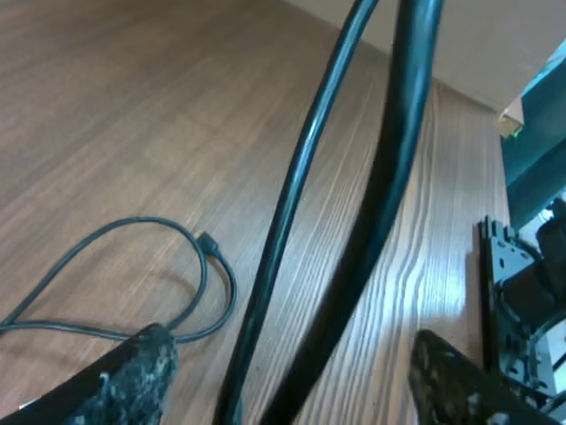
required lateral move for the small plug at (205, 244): left
